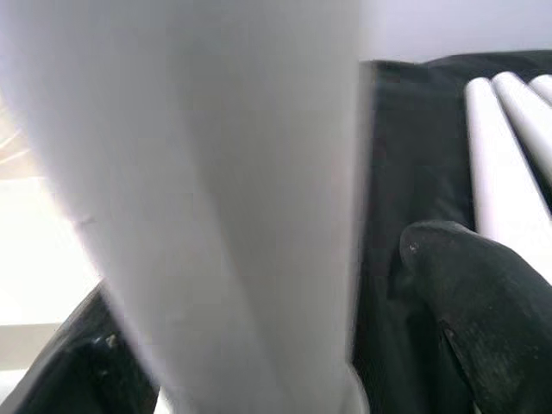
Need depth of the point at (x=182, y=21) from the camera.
2.1 inches.
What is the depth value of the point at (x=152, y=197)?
2.2 inches.
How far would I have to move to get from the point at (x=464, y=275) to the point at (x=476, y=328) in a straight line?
0.4 inches.
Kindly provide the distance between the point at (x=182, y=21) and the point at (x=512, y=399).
3.2 inches.
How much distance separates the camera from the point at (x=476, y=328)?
2.6 inches.
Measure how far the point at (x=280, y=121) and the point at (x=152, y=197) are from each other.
1.1 inches.
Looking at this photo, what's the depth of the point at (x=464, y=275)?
2.7 inches.
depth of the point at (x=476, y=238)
3.0 inches.
